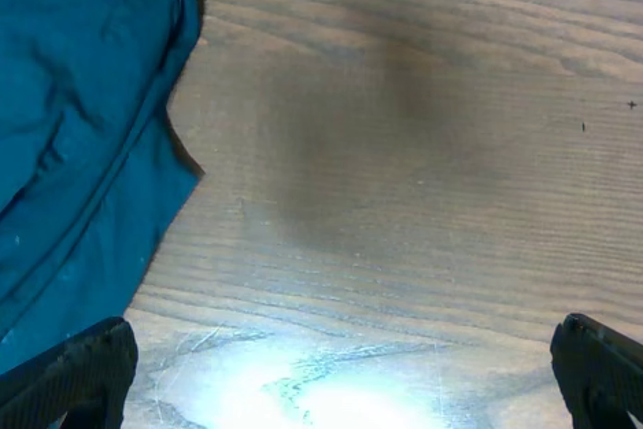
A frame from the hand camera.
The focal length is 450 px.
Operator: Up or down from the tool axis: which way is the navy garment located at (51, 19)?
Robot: up
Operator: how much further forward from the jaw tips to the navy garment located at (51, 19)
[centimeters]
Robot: 18.4 centimeters
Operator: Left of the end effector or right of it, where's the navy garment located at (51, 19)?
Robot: left
